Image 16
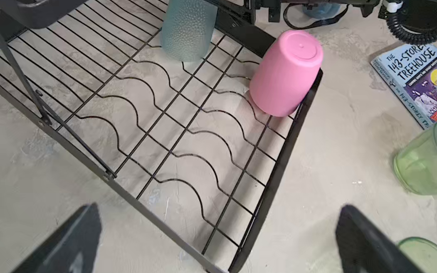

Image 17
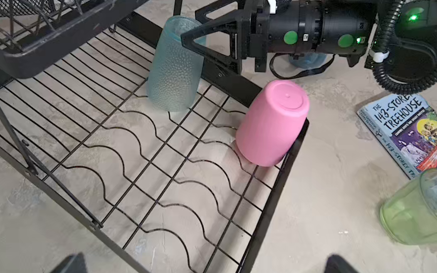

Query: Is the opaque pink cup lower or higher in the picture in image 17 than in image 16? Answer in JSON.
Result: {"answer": "lower"}
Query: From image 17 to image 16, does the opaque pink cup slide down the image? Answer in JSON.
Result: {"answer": "no"}
